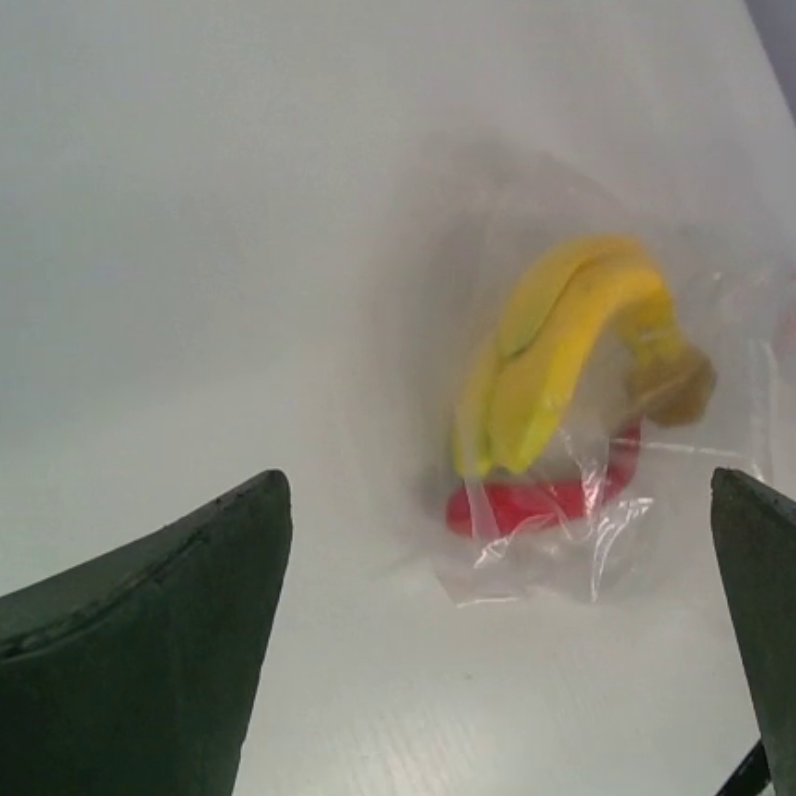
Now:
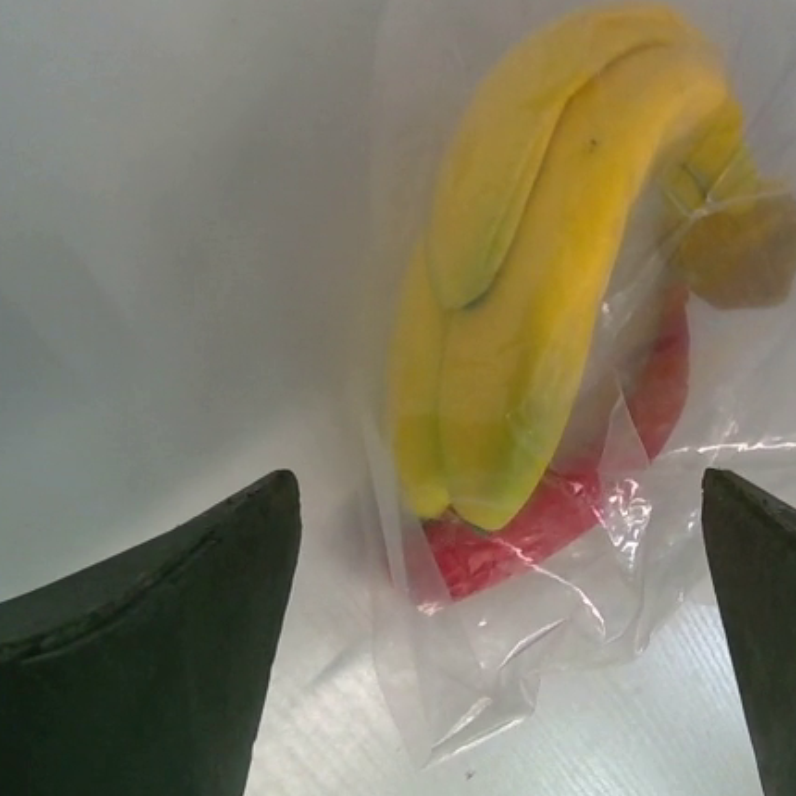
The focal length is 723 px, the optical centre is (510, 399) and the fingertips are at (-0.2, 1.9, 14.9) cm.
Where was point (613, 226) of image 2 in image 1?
[595, 325]
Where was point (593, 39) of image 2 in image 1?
[593, 244]
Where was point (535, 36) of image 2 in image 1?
[566, 240]
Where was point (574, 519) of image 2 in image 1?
[568, 509]
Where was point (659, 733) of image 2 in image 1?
[617, 668]
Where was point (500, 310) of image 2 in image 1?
[532, 355]
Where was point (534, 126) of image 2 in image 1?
[560, 273]
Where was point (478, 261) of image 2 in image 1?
[524, 331]
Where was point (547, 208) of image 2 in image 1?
[562, 309]
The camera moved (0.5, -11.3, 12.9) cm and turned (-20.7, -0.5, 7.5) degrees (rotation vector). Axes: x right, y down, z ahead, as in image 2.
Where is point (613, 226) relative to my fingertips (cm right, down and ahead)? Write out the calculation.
Same point in image 1: (595, 325)
Lens distortion: small
Without the rotation = (595, 325) rotated by (20.7, 0.5, -7.5) degrees = (581, 26)
Disparity in y = 26 − 226 = -200 px
Pixels from centre = 26 − 399 = -373 px
Depth = (focal length × move down − pixels from centre × move ahead) ÷ disparity = (723 × (-11.3) − (-373) × 12.9) ÷ (-200) = (-8169.9 − (-4811.7)) ÷ (-200) = -3358.2 ÷ (-200) = 16.8 cm
Right of the camera = (x − centre x) × depth ÷ focal length = (613 − 510) × 16.8 ÷ 723 = 2.4 cm
Down from the camera = (y − centre y) × depth ÷ focal length = (226 − 399) × 16.8 ÷ 723 = -4.0 cm
From the fingertips = (right, down, depth) − fingertips = (2.4, -4.0, 16.8) − (-0.2, 1.9, 14.9) = (2.6, -5.9, 1.9) cm
Is that point where the fingertips would close? no
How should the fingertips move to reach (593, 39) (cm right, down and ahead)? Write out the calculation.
Same point in image 1: (593, 244)
Lens distortion: small
Without the rotation = (593, 244) rotated by (20.7, 0.5, -7.5) degrees = (570, -79)
Disparity in y = -79 − 39 = -118 px
Pixels from centre = -79 − 399 = -478 px
Depth = (focal length × move down − pixels from centre × move ahead) ÷ disparity = (723 × (-11.3) − (-478) × 12.9) ÷ (-118) = (-8169.9 − (-6166.2)) ÷ (-118) = -2003.7 ÷ (-118) = 17.0 cm
Right of the camera = (x − centre x) × depth ÷ focal length = (593 − 510) × 17.0 ÷ 723 = 2.0 cm
Down from the camera = (y − centre y) × depth ÷ focal length = (39 − 399) × 17.0 ÷ 723 = -8.5 cm
From the fingertips = (right, down, depth) − fingertips = (2.0, -8.5, 17.0) − (-0.2, 1.9, 14.9) = (2.2, -10.4, 2.1) cm
Is that point where the fingertips would close? no
